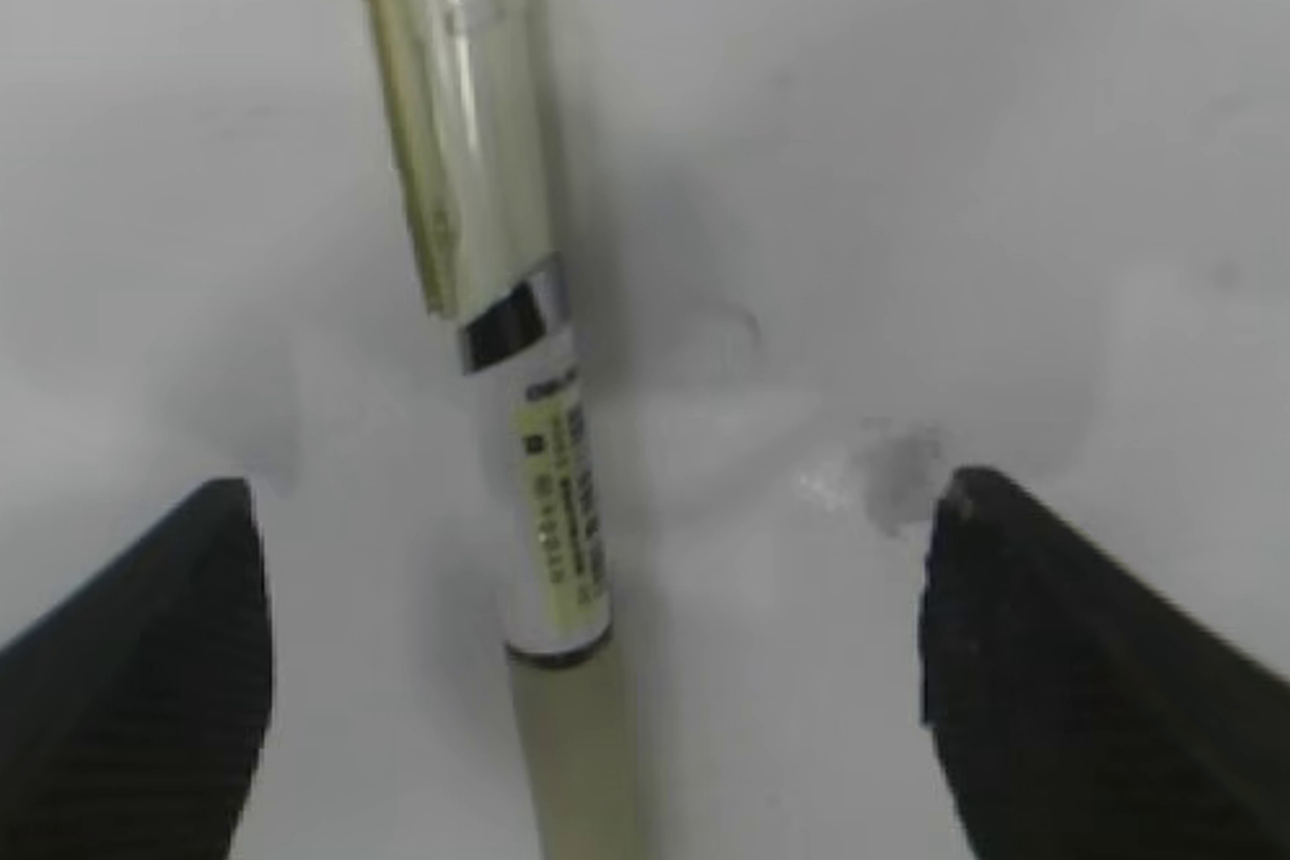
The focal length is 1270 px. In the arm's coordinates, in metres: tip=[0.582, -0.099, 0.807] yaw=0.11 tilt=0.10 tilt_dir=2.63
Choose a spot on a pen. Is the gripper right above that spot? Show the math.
Pen: at (498, 374)
Going straight down, the gripper lands at: (592, 469)
Offset right in the image ≈ -0.009 m
Offset up in the image ≈ 0.011 m
Image right, in the arm's axes = (cos(yaw), sin(yaw)) = (cos(0.11), sin(0.11)) = (0.994, 0.110)
Image up, in the arm's axes = (-sin(yaw), cos(yaw)) = (-0.110, 0.994)
Move = offset right · image right + offset up · image up = -0.009 · (0.994, 0.110) + 0.011 · (-0.110, 0.994) = (-0.010, 0.010) m
New position = tip + move = (0.582, -0.099) + (-0.010, 0.010) = (0.572, -0.089) m
Length of the move = √((-0.010)² + 0.010²) = 0.014 m
Lined up (within 0.02 m)? 0.014 < 0.02, so yes
